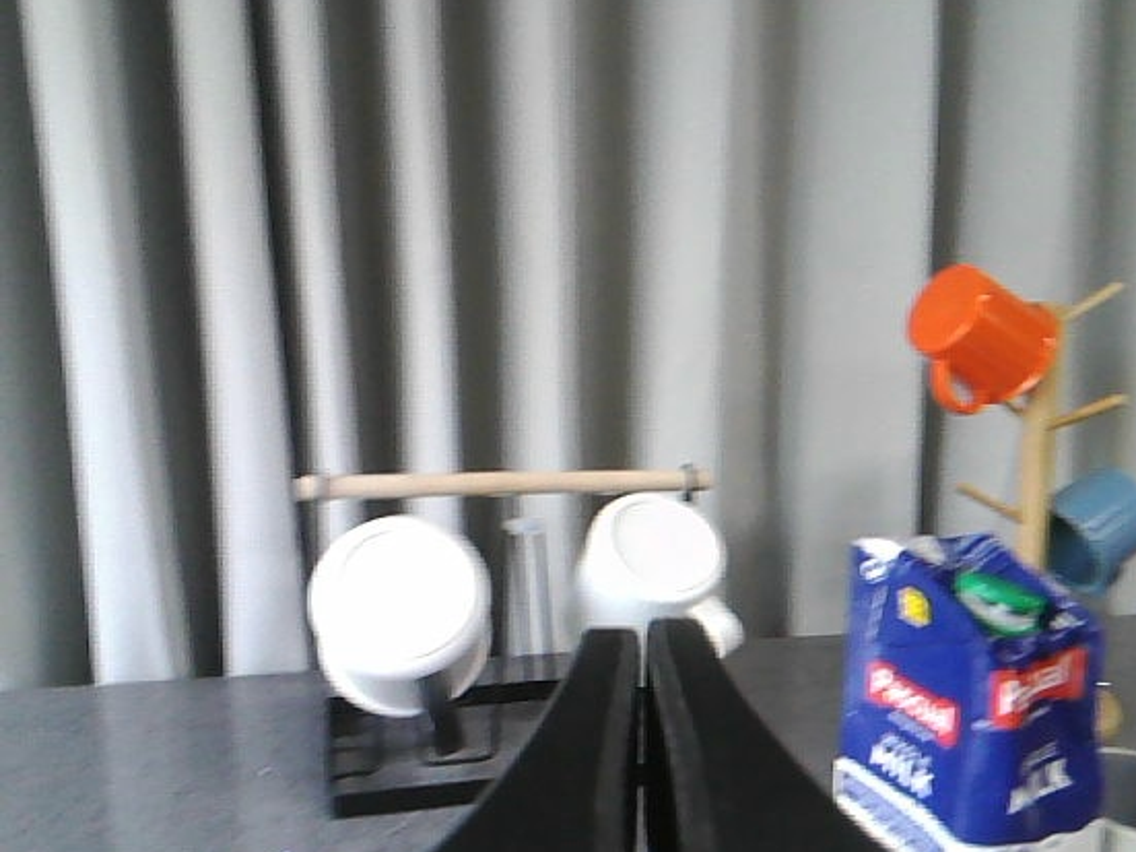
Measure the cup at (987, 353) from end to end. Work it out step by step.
Real size ~ 9.4 cm
Endpoints: (911, 309), (1036, 381)
Size in pixels = sqrt((1036 - 911)**2 + (381 - 309)**2) = 144 px
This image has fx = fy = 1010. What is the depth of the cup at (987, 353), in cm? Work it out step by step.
Distance from the camera = focal length * real size / size in pixels = 1010 * 9.4 / 144 = 65.9 cm
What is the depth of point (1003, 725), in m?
0.342
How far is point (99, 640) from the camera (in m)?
0.693
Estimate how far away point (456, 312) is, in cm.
72.1
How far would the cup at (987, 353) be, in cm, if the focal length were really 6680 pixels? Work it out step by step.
Distance from the camera = focal length * real size / size in pixels = 6680 * 9.4 / 144 = 436.1 cm
